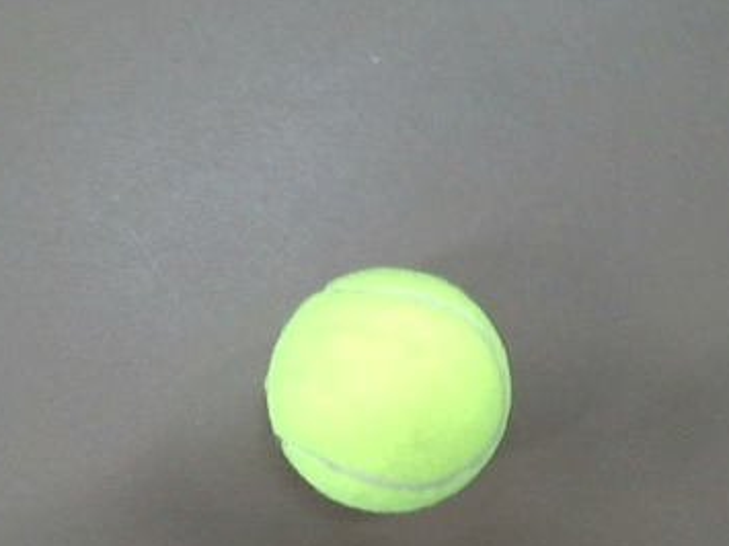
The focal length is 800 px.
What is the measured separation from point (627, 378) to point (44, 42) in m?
0.20

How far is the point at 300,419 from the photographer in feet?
0.64

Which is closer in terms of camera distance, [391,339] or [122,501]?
[391,339]

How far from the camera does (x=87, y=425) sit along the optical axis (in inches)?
9.23

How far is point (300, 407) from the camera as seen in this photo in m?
0.20

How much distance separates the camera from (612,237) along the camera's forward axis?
0.25m

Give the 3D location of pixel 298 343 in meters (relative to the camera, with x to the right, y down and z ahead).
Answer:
(-0.017, 0.018, 0.201)

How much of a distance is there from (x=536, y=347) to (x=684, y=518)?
70 mm

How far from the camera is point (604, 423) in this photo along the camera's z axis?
248 millimetres

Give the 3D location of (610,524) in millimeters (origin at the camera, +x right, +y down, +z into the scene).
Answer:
(75, 78, 247)

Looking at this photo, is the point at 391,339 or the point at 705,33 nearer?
the point at 391,339

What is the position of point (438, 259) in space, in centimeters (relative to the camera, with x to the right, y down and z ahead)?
(2.2, -0.3, 24.6)

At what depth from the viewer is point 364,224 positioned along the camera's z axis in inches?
9.64

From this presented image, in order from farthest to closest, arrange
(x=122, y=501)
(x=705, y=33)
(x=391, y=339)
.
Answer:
(x=705, y=33) → (x=122, y=501) → (x=391, y=339)

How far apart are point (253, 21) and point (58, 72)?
0.06 metres

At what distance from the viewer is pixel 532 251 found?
0.25m

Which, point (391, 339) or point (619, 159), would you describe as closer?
point (391, 339)

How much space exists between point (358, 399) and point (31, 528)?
0.12m

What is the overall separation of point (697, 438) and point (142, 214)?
18.2cm

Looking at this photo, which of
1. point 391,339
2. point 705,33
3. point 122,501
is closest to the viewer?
point 391,339

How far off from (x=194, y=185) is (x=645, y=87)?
5.42 inches

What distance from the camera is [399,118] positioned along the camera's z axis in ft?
0.81

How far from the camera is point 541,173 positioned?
0.25m
